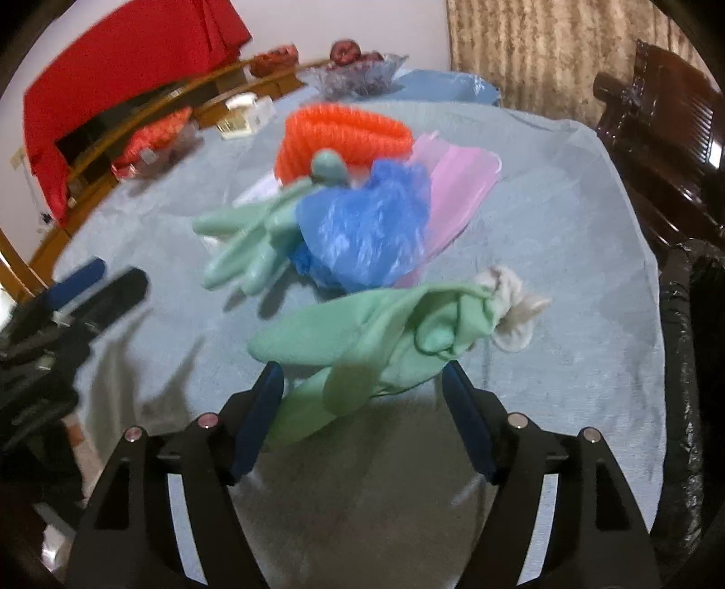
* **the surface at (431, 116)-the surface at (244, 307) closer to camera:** the surface at (244, 307)
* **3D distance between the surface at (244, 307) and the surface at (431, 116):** 343 mm
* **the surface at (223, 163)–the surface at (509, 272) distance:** 453 mm
